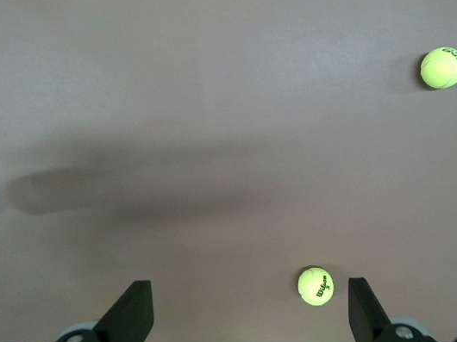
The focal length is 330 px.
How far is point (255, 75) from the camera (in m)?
0.597
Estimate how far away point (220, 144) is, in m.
0.625
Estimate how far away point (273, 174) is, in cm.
63.5
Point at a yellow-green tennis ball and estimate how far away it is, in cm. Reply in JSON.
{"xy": [441, 66], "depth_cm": 54.0}
